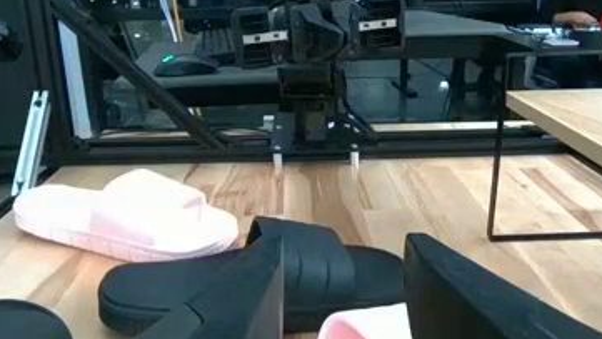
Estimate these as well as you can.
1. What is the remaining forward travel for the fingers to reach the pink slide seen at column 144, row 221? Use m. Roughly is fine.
0.34 m.
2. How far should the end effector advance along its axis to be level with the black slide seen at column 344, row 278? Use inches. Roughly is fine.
10 in in the pointing direction.
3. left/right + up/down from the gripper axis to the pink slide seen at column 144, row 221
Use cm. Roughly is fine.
Aligning the claw with the pink slide seen at column 144, row 221 in the gripper frame takes 15 cm left and 16 cm down.
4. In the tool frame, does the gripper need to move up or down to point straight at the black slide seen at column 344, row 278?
To aim directly at the black slide seen at column 344, row 278, the end effector must shift, in its own frame, down.
